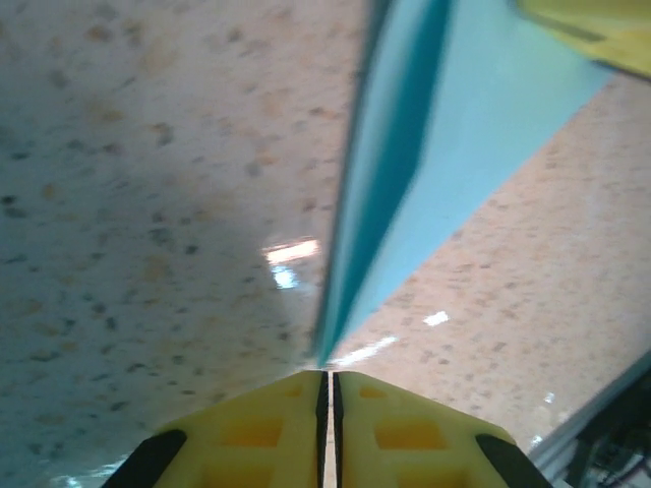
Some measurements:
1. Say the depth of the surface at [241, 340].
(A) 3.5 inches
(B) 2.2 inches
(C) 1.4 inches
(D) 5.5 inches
(A)
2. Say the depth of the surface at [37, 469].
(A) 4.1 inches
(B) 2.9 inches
(B)
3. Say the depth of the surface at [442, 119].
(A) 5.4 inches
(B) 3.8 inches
(B)
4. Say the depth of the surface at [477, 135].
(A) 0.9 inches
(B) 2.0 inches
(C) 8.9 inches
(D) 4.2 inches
(D)
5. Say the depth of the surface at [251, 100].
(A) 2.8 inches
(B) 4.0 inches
(A)
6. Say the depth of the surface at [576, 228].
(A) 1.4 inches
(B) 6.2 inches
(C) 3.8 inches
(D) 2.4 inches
(B)
